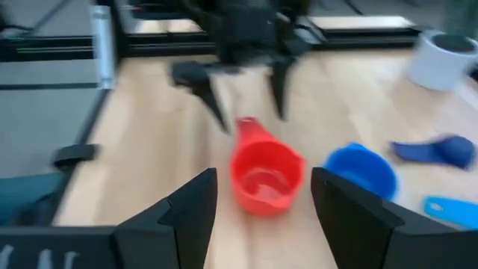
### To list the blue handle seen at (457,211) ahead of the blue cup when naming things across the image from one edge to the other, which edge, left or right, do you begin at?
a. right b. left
a.

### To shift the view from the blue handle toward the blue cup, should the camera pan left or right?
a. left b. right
a.

